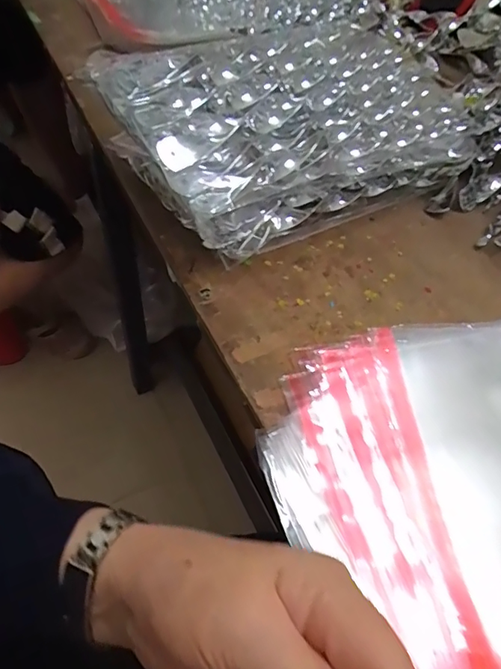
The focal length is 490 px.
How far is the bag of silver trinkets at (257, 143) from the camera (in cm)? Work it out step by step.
Endpoints: (128, 160), (472, 118)
Physical size ≈ 32.5 cm
Apparent size = √((472 - 128)² + (160 - 118)²) = 347 px
Distance = focal length · physical size / apparent size = 490 · 32.5 / 347 = 45.9 cm
